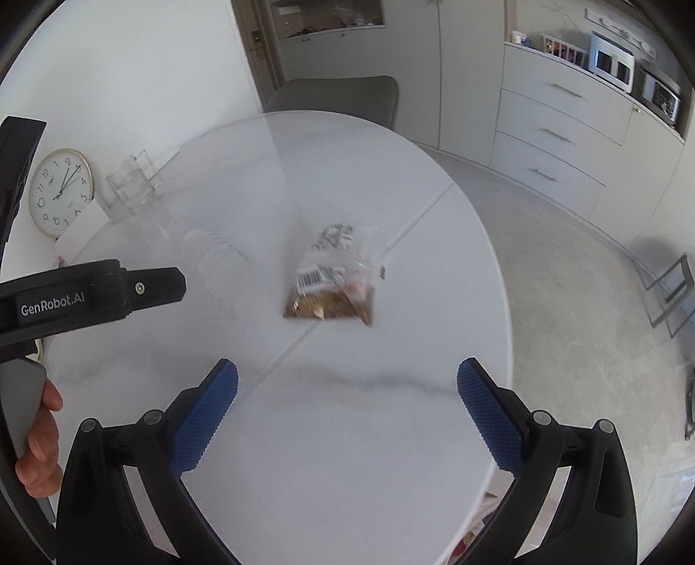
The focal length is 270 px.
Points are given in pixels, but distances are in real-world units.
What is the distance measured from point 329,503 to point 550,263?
146.9cm

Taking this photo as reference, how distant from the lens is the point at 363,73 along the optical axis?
156.6 cm

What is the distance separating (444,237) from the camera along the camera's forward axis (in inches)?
11.70

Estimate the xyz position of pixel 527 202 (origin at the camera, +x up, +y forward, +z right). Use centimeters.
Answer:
(53.7, 136.4, 115.3)

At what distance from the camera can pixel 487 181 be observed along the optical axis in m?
1.508

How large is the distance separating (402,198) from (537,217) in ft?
4.828

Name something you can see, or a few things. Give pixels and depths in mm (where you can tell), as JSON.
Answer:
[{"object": "crinkly clear snack wrapper", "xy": [332, 278]}, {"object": "glossy white round table", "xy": [391, 434], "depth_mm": 191}]

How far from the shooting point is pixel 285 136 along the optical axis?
0.521 metres

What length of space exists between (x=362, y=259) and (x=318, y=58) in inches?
94.43

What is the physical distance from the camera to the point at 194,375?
0.240 m

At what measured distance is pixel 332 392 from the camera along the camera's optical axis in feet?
0.714

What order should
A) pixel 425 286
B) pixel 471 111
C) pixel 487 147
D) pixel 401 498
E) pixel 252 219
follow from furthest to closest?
pixel 487 147, pixel 471 111, pixel 252 219, pixel 425 286, pixel 401 498

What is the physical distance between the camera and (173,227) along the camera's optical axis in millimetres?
395

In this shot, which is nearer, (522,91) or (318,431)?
(318,431)

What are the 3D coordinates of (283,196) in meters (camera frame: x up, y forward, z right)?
(0.136, 0.382, -0.094)

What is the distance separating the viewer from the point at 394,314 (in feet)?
0.825

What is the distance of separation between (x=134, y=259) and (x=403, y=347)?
1.522 ft

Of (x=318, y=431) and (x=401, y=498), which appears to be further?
(x=318, y=431)
